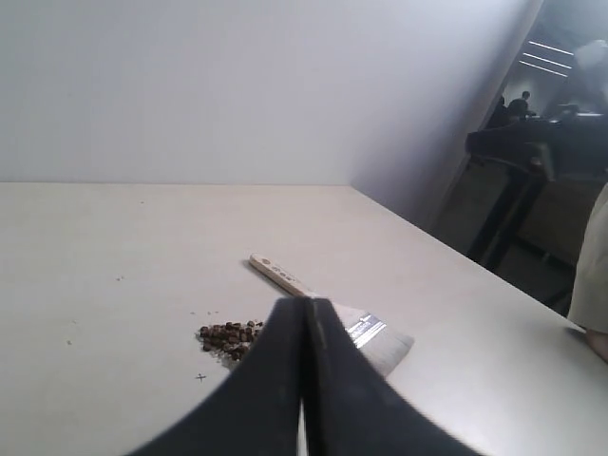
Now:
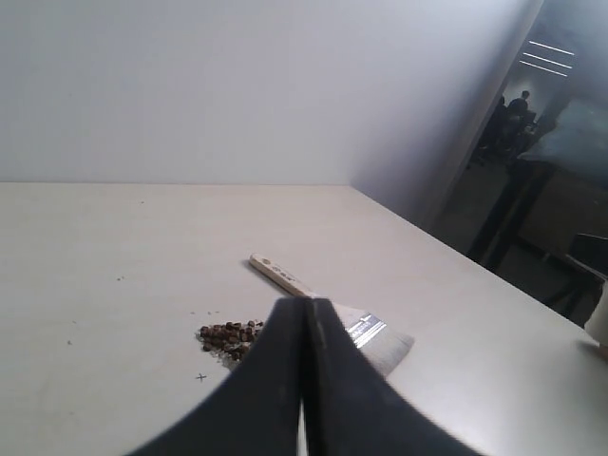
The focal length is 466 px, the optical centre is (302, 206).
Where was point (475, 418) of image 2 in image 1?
[474, 418]
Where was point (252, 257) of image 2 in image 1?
[251, 258]
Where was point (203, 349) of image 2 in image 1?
[203, 349]
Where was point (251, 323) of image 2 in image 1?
[250, 323]
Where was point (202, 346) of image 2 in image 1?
[202, 346]
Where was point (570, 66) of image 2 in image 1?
[569, 67]
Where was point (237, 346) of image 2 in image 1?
[236, 346]
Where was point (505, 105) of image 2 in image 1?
[505, 106]
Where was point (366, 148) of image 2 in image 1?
[365, 149]
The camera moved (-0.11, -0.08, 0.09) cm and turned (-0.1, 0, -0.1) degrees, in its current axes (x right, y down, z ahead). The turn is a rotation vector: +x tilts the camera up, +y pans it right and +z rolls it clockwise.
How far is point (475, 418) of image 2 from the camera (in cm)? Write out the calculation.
Match in image 1: (474, 418)
Lens distortion: small
Without the rotation = (474, 418) rotated by (0.1, 0, 0.1) degrees = (473, 417)
Shift in x = 473 - 475 = -2 px, too small to triangulate
Estimated depth ≈ 48.8 cm
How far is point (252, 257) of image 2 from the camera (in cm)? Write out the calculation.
Match in image 1: (251, 258)
Lens distortion: small
Without the rotation = (251, 258) rotated by (0.1, 0, 0.1) degrees = (251, 257)
Shift in x = 251 - 252 = -1 px, too small to triangulate
Estimated depth ≈ 62.4 cm
